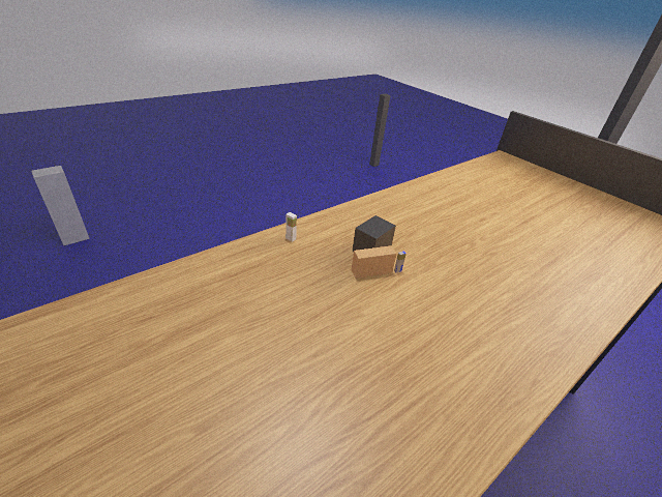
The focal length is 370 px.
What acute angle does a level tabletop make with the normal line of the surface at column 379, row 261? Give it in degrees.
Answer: 1
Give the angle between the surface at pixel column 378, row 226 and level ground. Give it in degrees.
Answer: 0
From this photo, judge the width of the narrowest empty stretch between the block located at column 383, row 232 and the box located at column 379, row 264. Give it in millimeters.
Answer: 17
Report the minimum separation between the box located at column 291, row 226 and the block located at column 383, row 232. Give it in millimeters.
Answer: 146
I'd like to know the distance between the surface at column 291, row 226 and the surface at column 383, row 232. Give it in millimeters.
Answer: 226
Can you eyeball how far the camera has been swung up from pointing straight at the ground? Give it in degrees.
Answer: 53
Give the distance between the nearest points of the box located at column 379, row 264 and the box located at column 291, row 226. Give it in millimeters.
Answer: 174
